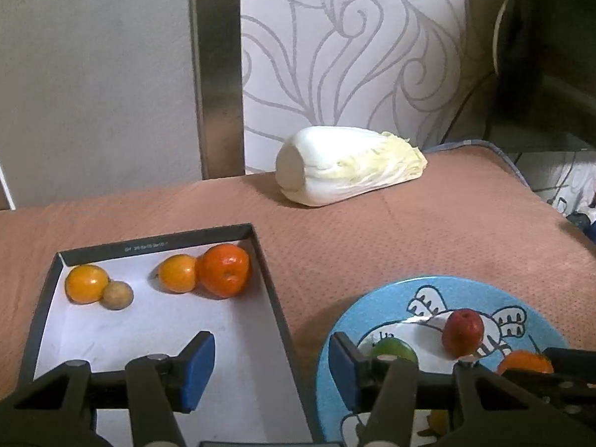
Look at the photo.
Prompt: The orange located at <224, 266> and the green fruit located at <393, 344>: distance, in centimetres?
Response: The distance is about 13.3 centimetres.

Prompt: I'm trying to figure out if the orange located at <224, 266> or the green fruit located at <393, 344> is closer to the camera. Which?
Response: The green fruit, I think.

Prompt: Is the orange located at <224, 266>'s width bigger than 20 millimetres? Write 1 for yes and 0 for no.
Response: 1

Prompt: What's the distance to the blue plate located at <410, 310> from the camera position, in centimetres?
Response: The depth is 26.6 centimetres.

